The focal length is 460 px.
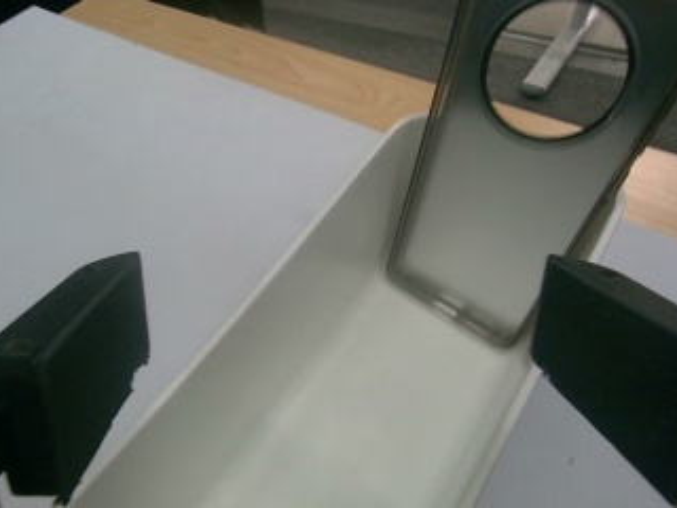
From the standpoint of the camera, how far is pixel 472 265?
239mm

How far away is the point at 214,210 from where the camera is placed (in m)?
0.321

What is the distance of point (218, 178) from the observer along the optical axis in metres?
0.339

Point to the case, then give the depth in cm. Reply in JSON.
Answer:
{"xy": [517, 212], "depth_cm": 21.2}

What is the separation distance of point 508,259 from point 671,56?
100 millimetres

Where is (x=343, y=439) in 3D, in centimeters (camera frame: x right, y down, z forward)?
(0.2, 9.0, 22.4)

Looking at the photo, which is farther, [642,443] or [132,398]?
[132,398]

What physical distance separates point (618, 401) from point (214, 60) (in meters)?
0.487

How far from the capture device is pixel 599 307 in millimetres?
82

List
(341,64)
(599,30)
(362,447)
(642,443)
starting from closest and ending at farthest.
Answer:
(642,443) → (362,447) → (341,64) → (599,30)

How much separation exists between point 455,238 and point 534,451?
0.106m

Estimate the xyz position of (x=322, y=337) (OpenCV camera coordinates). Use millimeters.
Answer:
(-9, 45, 247)

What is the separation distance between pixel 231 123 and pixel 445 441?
0.285 m

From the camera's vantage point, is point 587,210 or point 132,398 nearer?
point 587,210

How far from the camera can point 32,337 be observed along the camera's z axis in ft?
0.197

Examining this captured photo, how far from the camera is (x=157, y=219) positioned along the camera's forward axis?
0.320 m

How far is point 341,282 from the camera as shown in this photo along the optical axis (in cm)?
23.9

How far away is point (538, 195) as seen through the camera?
202 mm
